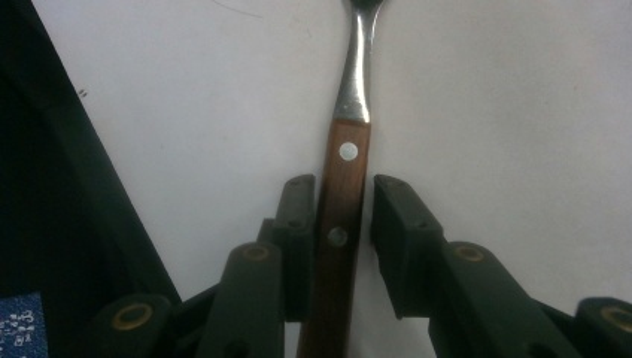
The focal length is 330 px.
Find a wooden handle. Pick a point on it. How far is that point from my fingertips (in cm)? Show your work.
Where the fingertips would meet: at (341, 198), depth ≈ 11.2 cm
Wooden handle: at (325, 328), depth ≈ 8.5 cm
Ahead = object depth − fingertip depth = 8.5 − 11.2 = -2.7 cm
Right of the fingertips ≈ -0.6 cm
Down from the fingertips ≈ 3.3 cm
Distance = √(ahead² + right² + down²) = √((-2.7)² + (-0.6)² + 3.3²) = 4.3 cm
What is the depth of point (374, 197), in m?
0.090
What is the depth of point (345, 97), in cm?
9.8
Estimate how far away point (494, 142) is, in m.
0.111
